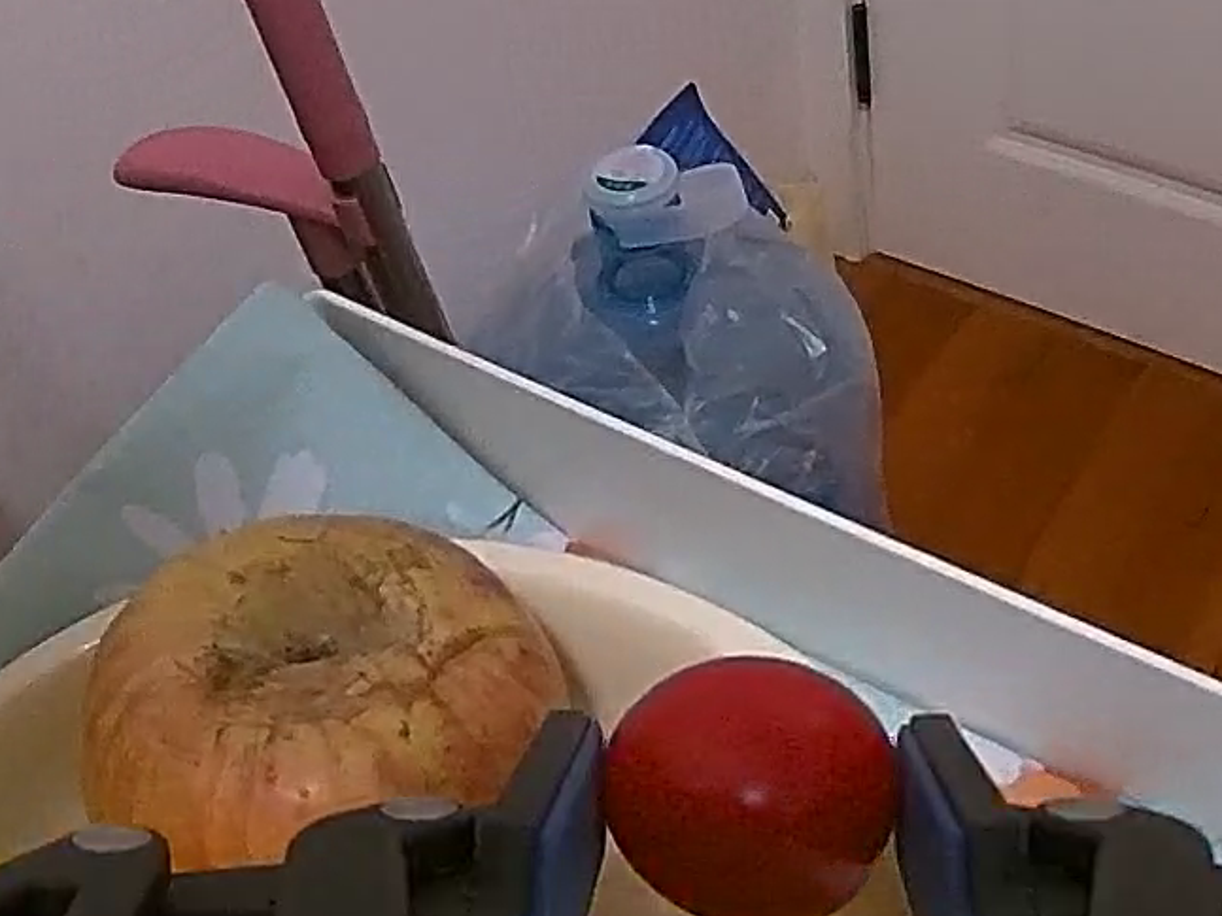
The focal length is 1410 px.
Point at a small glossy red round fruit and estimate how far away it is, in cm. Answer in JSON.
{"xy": [745, 782], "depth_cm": 12.9}
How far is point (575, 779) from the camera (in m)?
0.122
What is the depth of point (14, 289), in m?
0.714
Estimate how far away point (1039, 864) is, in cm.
10.2
